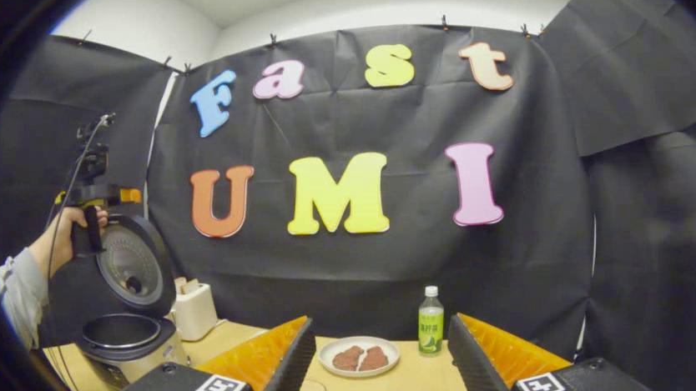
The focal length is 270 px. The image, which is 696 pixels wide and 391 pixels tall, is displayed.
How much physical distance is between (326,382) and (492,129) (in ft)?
3.415

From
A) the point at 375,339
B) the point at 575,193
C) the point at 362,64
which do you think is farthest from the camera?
the point at 362,64

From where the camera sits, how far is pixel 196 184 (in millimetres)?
1026

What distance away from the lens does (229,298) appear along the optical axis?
0.920 m

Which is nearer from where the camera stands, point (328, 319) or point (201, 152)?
point (328, 319)

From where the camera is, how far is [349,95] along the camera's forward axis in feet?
3.341

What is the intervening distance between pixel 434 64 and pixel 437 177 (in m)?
0.585

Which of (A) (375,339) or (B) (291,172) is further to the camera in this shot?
(B) (291,172)

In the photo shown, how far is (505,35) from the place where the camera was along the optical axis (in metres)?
0.918

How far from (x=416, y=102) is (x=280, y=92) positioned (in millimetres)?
571

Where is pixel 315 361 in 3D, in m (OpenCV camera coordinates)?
(-0.096, 0.479, 0.566)

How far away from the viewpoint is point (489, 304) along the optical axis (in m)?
0.782

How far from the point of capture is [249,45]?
1186mm

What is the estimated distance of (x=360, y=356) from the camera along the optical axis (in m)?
0.572

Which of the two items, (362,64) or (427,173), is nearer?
(427,173)

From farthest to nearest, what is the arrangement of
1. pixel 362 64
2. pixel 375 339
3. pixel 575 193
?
pixel 362 64, pixel 575 193, pixel 375 339

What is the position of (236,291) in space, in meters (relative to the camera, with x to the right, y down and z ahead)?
(-0.446, 0.411, 0.924)

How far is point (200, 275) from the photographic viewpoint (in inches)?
37.17

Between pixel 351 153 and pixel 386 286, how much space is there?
55.1 centimetres

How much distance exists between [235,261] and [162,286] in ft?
1.657

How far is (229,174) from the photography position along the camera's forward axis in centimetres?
102.1

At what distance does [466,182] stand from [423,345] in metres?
0.618

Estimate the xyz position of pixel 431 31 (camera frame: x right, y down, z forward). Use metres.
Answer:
(0.367, -0.918, 1.026)
